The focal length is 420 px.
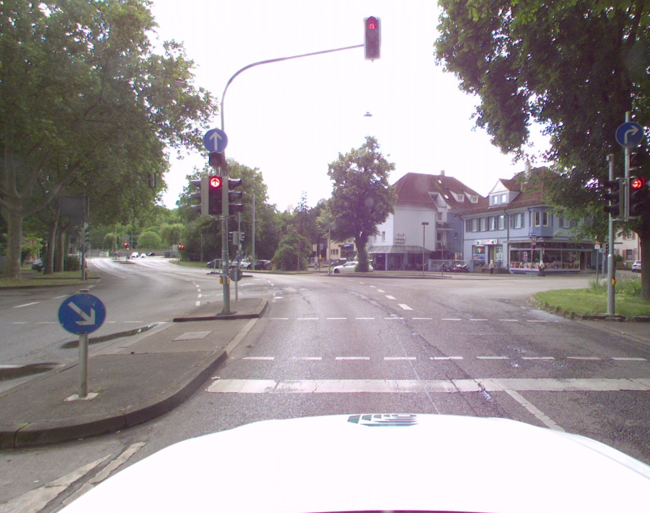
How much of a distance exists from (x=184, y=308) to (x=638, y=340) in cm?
1177

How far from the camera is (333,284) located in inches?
910

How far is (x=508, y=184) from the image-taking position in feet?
152

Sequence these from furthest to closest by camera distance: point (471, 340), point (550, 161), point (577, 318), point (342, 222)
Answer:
point (342, 222) → point (550, 161) → point (577, 318) → point (471, 340)

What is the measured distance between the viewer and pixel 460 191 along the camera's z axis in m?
62.6

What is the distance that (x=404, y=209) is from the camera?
184ft

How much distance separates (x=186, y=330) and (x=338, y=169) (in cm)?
2864

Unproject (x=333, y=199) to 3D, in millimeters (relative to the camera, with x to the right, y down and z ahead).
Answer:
(956, -4757, 35970)

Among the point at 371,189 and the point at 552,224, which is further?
the point at 552,224

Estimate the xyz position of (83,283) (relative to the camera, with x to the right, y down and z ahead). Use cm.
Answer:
(-1366, 150, 2644)

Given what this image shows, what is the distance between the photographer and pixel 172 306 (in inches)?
560

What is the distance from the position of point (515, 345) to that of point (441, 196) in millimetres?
55851

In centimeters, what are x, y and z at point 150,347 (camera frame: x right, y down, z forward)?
(-286, 151, 757)

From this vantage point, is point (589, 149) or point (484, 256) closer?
point (589, 149)

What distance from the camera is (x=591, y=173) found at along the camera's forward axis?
1368 centimetres

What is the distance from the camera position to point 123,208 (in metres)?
43.8

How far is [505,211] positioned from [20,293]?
42239mm

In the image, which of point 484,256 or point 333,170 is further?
point 484,256

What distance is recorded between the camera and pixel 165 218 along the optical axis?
56467 millimetres

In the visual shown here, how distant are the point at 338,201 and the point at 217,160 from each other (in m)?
25.7

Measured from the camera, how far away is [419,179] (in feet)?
203

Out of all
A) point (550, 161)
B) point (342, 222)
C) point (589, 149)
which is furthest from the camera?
point (342, 222)

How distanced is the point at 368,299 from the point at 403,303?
170cm
